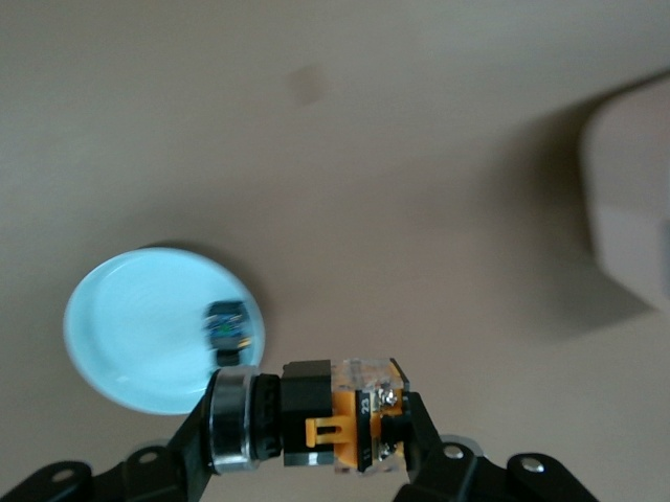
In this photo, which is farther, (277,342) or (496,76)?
(277,342)

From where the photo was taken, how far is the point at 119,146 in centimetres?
35.2

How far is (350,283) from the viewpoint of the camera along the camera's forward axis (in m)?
0.42

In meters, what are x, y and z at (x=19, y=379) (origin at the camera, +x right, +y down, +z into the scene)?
(-0.331, 0.128, 0.418)

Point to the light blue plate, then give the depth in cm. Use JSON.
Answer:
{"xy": [141, 329], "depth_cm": 40.8}

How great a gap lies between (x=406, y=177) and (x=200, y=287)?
227mm

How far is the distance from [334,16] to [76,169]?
0.26 meters

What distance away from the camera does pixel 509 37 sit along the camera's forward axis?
1.151ft

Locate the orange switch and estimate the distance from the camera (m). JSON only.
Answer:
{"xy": [315, 424], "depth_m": 0.130}

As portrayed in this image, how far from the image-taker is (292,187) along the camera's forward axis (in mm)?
378

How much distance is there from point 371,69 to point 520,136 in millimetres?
155

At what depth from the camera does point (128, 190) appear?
36.5 cm

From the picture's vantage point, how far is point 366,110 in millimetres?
361

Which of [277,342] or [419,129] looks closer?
[419,129]

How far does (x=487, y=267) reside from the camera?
1.389 ft

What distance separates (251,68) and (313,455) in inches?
12.33

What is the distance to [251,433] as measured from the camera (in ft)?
0.43

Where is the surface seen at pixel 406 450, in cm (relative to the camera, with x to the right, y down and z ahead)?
(2.3, 6.5, 13.4)

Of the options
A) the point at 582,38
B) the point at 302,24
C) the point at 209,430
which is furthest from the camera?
the point at 582,38
